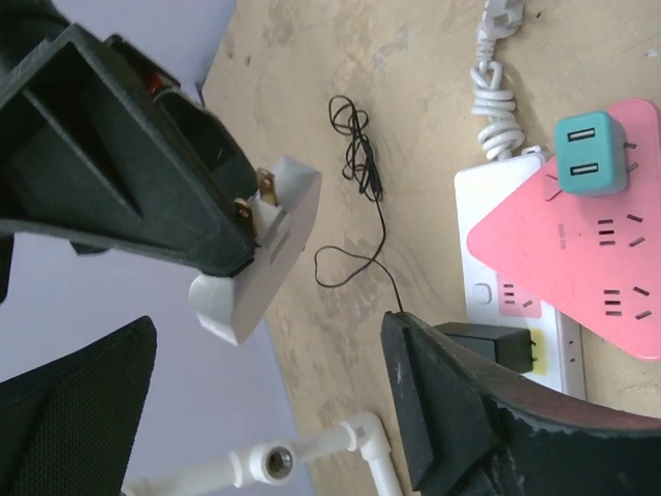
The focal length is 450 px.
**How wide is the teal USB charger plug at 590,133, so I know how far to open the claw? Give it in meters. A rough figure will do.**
about 0.03 m

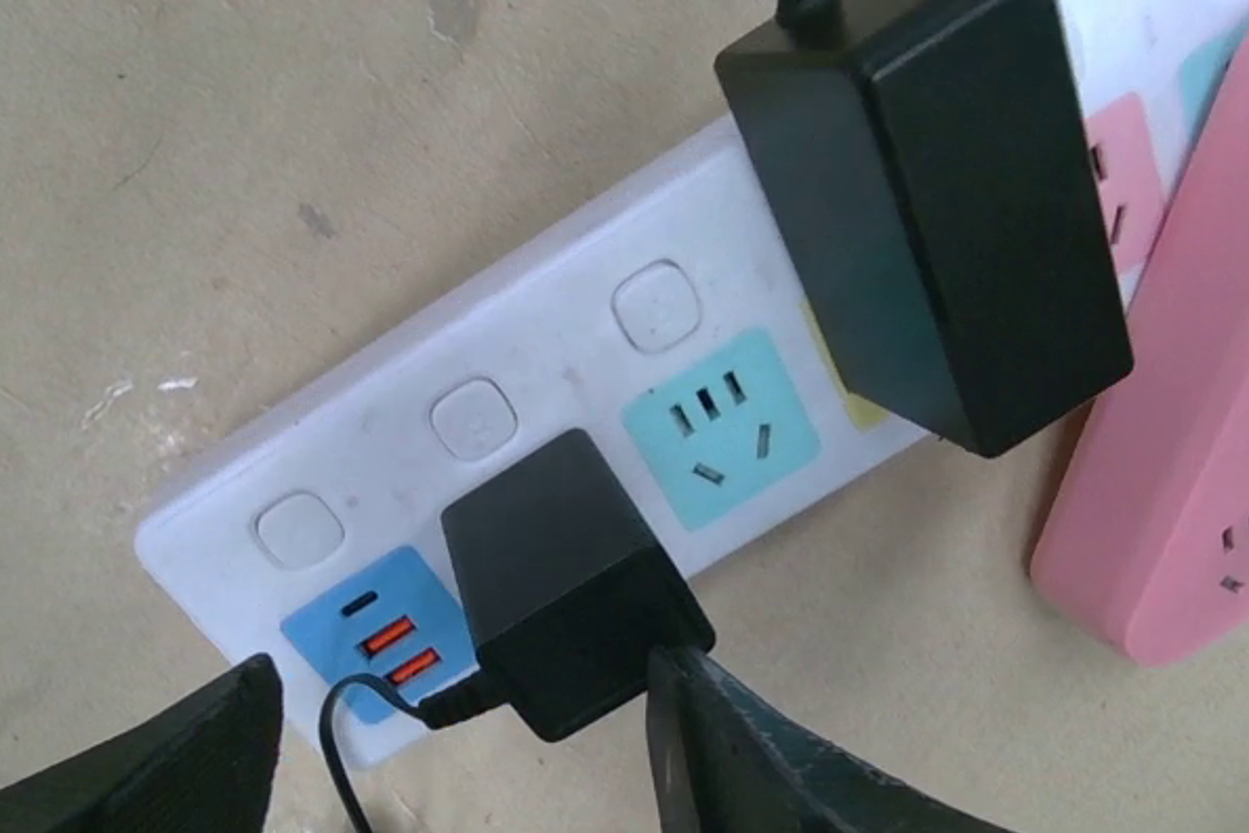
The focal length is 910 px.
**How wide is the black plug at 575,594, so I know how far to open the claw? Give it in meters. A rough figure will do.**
about 0.03 m

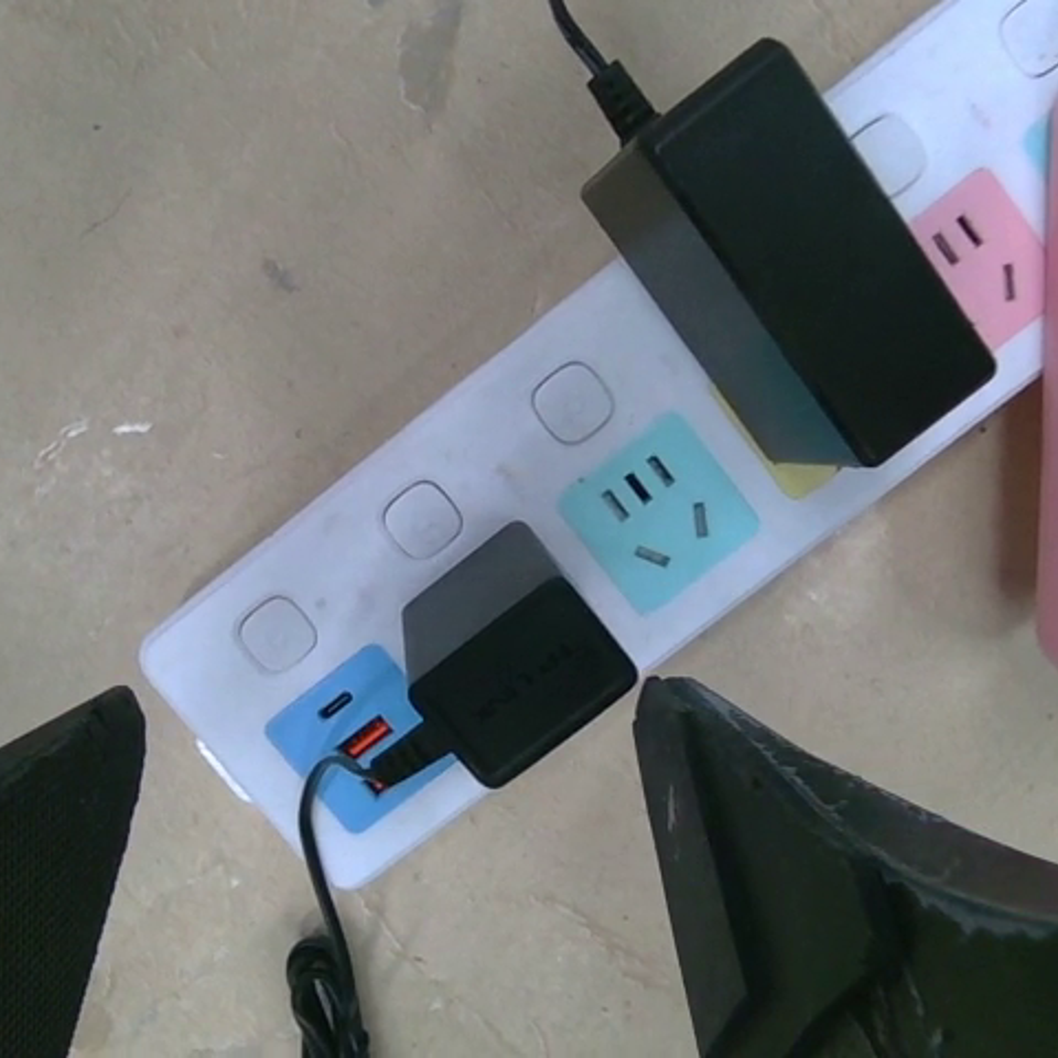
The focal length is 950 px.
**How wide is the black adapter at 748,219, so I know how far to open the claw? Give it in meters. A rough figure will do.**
about 0.05 m

